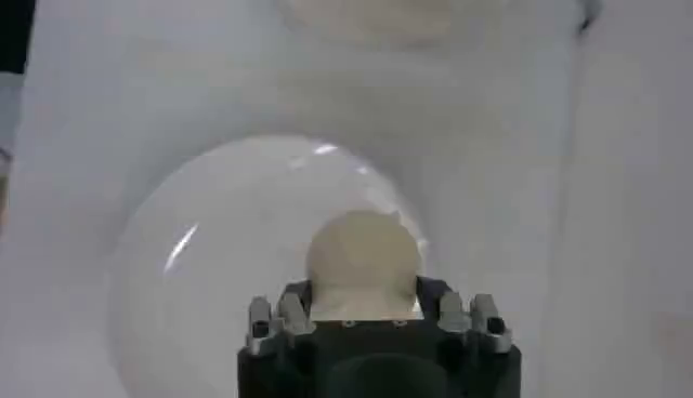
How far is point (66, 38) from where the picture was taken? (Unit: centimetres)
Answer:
29.3 cm
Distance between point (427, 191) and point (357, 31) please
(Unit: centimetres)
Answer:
17.6 cm
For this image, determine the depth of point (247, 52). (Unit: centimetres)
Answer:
32.7 cm
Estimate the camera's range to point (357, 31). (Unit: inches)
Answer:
13.9 in
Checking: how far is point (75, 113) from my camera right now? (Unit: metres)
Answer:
0.293 m
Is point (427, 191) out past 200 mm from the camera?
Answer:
yes
